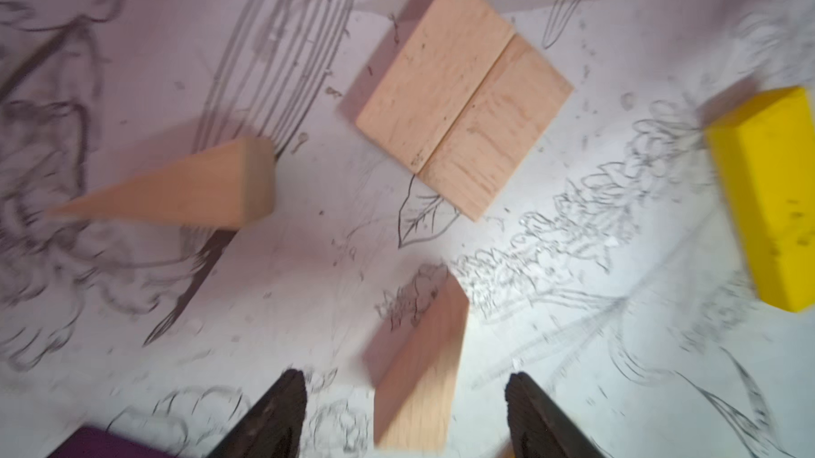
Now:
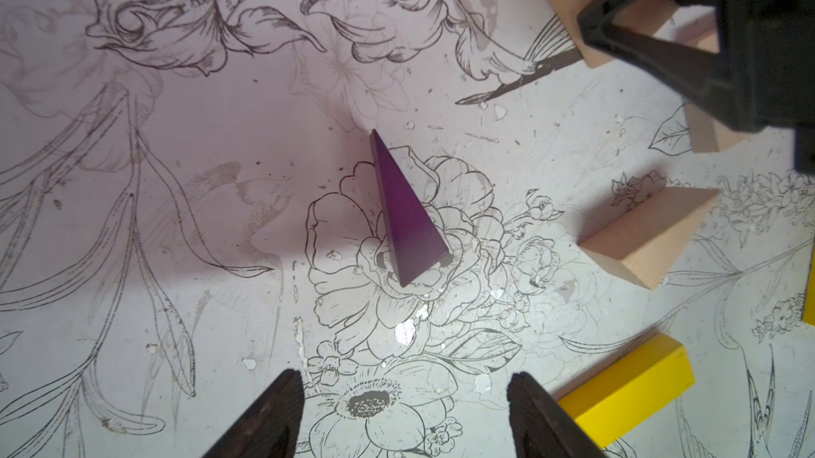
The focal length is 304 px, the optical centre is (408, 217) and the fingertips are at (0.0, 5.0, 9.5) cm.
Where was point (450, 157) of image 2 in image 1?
[175, 394]
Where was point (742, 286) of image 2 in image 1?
[637, 310]
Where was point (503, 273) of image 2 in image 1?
out of view
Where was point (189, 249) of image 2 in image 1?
out of view
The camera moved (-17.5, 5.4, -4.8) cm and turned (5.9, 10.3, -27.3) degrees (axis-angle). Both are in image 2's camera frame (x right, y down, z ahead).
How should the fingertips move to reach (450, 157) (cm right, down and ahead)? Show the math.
Match in image 1: (175, 394)
Lens distortion: small
With the camera's turn undone = (175, 394) rotated by (-5.9, -10.3, 27.3) degrees = (-28, 300)
Disparity in x = -28 − 450 = -478 px
Pixels from centre = -28 − 408 = -436 px
Depth = (focal length × move right − pixels from centre × move ahead) / disparity = (304 × (-17.5) − (-436) × (-4.8)) / (-478) = (-5320 − 2092.8) / (-478) = -7412.8 / (-478) = 15.5 cm
Right of the camera ≈ 2.1 cm
Down from the camera ≈ -2.8 cm
From the fingertips = (right, down, depth) − fingertips = (2.1, -2.8, 15.5) − (0.0, 5.0, 9.5) = (2.1, -7.8, 6.0) cm
Is that point where the fingertips would close? no
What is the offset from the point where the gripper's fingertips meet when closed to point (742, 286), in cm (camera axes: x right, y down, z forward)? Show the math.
Match in image 1: (637, 310)
Lens distortion: small
With the camera's turn undone = (637, 310) rotated by (-5.9, -10.3, 27.3) degrees = (502, 413)
Disparity in x = 502 − 742 = -240 px
Pixels from centre = 502 − 408 = 94 px
Depth = (focal length × move right − pixels from centre × move ahead) / disparity = (304 × (-17.5) − 94 × (-4.8)) / (-240) = (-5320 − (-451.2)) / (-240) = -4868.8 / (-240) = 20.3 cm
Right of the camera ≈ 22.4 cm
Down from the camera ≈ 4.3 cm
From the fingertips = (right, down, depth) − fingertips = (22.4, 4.3, 20.3) − (0.0, 5.0, 9.5) = (22.4, -0.7, 10.8) cm
Is that point where the fingertips would close? no
